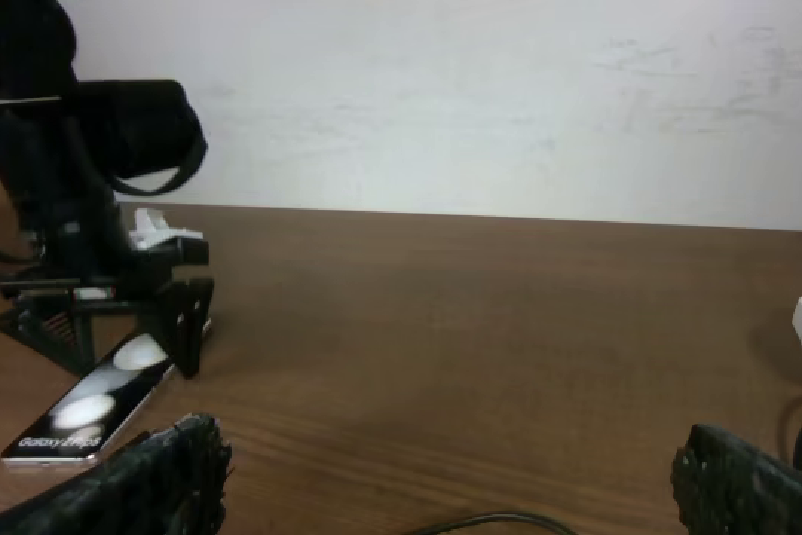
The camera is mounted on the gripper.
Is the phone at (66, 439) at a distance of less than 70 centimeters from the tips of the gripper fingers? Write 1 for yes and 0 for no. 1
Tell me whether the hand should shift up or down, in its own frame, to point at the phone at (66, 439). down
